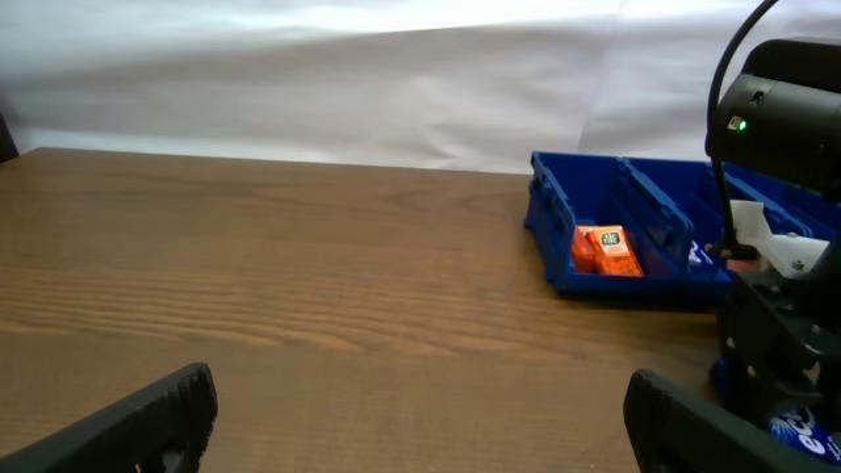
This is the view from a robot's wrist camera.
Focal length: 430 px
how far is the tray at pixel <565, 217> off the gripper centerline, left or right (mm)? A rough figure will do. Digits only. Use signs: + is right. 115
What forward distance along the approach axis separates the fingertips from the tray at pixel <565, 217> (mm)? A rough figure will do. Digits only. 273
